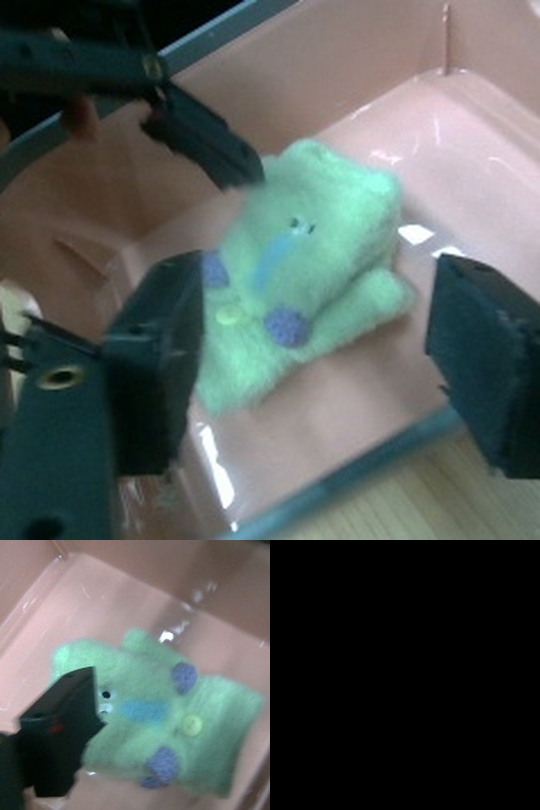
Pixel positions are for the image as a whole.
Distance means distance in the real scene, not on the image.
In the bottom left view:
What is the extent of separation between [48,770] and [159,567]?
0.151 m

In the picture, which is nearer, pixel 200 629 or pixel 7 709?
pixel 200 629

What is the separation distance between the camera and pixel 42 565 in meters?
0.231

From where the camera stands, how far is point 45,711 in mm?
71

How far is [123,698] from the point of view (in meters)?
0.140

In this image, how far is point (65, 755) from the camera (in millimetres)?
75

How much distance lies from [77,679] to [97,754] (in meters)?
0.061

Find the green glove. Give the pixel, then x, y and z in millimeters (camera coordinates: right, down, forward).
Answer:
[163,712], at (15, 20, 137)

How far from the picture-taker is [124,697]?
0.140 metres

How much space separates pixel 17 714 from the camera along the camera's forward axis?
8.14 inches

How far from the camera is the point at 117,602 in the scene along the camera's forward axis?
0.211 m

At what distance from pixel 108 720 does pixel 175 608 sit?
0.339ft

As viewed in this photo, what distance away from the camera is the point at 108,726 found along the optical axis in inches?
5.49

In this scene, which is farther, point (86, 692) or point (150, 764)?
point (150, 764)

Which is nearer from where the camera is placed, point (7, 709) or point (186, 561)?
point (186, 561)

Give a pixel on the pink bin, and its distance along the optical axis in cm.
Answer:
[0,610], 22.5 cm

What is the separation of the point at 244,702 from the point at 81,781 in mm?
120

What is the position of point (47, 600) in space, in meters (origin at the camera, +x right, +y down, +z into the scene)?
(-0.072, -0.062, 0.228)

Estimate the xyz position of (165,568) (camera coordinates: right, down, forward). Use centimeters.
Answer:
(2.1, -7.2, 17.5)
